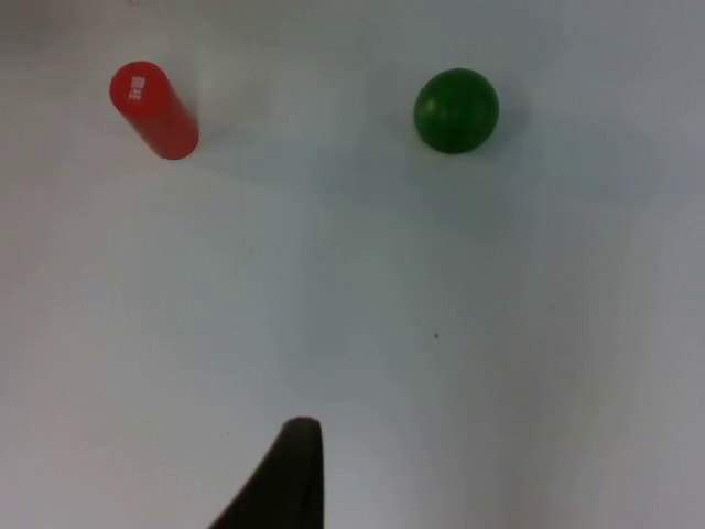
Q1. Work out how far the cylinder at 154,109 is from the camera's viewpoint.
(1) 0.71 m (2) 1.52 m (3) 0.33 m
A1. 3

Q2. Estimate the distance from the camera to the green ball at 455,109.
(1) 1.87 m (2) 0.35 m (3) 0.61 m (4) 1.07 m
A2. 2

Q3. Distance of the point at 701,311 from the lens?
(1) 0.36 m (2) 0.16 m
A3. 1

